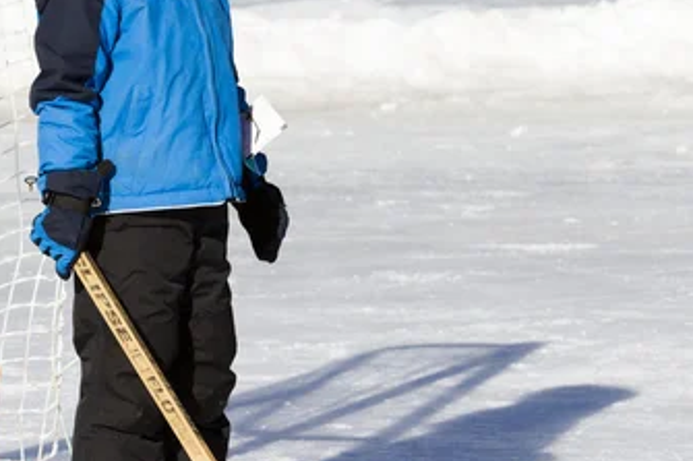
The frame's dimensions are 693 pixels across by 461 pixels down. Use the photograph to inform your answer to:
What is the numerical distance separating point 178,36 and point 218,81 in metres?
0.13

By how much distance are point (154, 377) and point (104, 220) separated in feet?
0.82

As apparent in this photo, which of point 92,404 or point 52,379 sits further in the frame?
point 52,379

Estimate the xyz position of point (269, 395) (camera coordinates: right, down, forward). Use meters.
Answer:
(-0.15, 0.33, 9.48)

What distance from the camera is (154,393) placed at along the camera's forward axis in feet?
22.2

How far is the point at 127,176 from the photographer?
6775mm

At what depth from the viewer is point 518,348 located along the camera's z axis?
33.5ft

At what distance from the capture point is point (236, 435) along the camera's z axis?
29.4 ft

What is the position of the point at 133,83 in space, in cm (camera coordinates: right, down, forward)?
(-30, -21, 673)

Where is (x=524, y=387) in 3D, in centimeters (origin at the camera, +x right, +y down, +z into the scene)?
(35, 31, 956)

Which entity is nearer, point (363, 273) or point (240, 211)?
point (240, 211)

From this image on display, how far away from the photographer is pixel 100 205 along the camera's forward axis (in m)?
6.74

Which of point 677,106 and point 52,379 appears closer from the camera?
point 52,379

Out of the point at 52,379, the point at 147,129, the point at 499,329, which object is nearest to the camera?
the point at 147,129

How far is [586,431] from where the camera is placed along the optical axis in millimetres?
8866

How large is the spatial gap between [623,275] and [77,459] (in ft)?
15.1

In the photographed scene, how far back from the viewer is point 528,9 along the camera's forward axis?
19.7m

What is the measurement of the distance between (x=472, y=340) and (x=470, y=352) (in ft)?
0.72

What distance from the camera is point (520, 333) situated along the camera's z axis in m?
10.5

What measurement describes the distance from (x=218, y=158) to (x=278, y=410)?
2465 mm

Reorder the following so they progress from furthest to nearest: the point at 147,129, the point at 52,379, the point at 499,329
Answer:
the point at 499,329, the point at 52,379, the point at 147,129

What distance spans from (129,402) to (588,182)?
6963mm

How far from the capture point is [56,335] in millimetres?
8786
